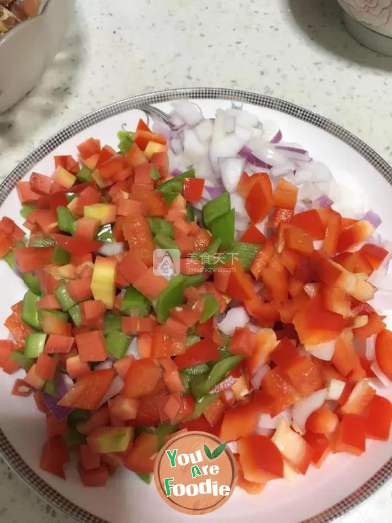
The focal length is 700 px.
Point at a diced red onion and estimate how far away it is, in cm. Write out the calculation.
Position in the image: (308, 408)
Endpoints: (294, 422), (324, 389)
Size in the image = sqrt((324 - 294)^2 + (422 - 389)^2) = 45 px
Actual size: about 2.1 cm
Distance from the camera = focal length * actual size / size in the image = 700 * 2.1 / 45 = 32.7 cm
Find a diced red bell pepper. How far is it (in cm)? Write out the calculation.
Position in the image: (89, 390)
Endpoints: (60, 406), (115, 371)
Size in the image = sqrt((115 - 60)^2 + (406 - 371)^2) = 65 px
Actual size: about 3.1 cm
Distance from the camera = focal length * actual size / size in the image = 700 * 3.1 / 65 = 33.4 cm
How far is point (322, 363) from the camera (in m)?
0.344
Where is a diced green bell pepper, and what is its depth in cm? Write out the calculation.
Position in the image: (214, 376)
Endpoints: (193, 394), (242, 356)
Size in the image = sqrt((242 - 193)^2 + (394 - 356)^2) = 62 px
Actual size: about 2.9 cm
Distance from the camera = focal length * actual size / size in the image = 700 * 2.9 / 62 = 32.7 cm
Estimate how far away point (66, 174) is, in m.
0.391
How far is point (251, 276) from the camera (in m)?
0.360
